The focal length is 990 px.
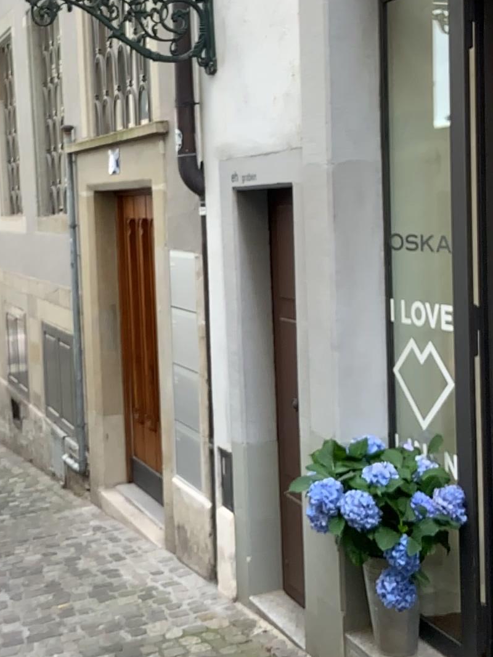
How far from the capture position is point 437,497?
11.4ft

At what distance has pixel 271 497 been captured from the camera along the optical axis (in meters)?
4.72

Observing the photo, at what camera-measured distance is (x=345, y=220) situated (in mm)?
3683

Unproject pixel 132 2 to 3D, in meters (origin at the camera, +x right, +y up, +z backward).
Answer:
(-0.52, 1.50, -4.46)

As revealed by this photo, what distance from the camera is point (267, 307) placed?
4618mm

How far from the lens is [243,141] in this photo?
4327 mm

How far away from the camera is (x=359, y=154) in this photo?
145 inches

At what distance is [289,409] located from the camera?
462 cm

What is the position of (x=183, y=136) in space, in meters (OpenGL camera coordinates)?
(-0.31, 0.95, -4.85)

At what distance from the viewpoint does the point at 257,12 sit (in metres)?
4.08

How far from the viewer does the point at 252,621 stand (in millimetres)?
4579

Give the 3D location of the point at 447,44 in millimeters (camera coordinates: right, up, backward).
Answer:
(671, 952, -3313)
